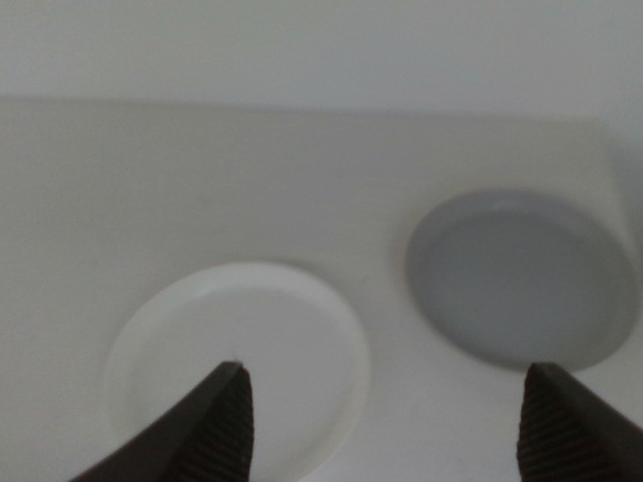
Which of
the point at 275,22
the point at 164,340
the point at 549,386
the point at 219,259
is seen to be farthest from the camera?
the point at 275,22

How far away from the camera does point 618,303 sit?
0.476m

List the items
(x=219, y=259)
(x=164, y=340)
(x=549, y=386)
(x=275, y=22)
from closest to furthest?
(x=549, y=386) < (x=164, y=340) < (x=219, y=259) < (x=275, y=22)

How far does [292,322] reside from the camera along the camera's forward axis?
1.575 feet

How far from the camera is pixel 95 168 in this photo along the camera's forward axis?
590 mm

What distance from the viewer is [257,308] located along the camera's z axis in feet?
1.603

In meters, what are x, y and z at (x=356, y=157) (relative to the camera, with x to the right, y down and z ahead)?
(0.034, -0.081, 0.584)

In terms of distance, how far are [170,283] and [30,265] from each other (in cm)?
11.9

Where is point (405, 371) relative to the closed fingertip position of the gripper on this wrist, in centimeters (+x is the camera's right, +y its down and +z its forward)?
(4.9, 6.7, 33.6)

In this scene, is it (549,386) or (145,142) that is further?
(145,142)

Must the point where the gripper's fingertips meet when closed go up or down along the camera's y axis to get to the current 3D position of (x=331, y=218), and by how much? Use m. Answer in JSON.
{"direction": "up", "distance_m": 0.051}

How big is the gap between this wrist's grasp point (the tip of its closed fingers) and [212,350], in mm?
368

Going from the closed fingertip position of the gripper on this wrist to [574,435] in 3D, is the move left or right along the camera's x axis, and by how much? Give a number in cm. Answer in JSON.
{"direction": "right", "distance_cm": 2.5}

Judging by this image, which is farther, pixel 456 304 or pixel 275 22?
pixel 275 22

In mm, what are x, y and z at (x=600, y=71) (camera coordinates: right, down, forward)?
(277, -168, 590)

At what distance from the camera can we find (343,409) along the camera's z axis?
439 mm

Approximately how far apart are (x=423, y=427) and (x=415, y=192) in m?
0.220

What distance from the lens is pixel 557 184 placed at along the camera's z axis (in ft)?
1.818

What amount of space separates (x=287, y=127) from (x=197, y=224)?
0.140 m

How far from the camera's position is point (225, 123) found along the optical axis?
0.616m

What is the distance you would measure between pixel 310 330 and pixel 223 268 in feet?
0.295

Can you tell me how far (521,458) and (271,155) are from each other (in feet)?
1.630

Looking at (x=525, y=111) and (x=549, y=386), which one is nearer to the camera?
(x=549, y=386)

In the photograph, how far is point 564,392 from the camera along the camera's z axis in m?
0.098

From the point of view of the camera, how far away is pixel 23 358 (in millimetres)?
471

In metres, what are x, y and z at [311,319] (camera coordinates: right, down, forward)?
(-0.008, 0.062, 0.481)

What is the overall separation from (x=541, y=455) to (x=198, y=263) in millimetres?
439
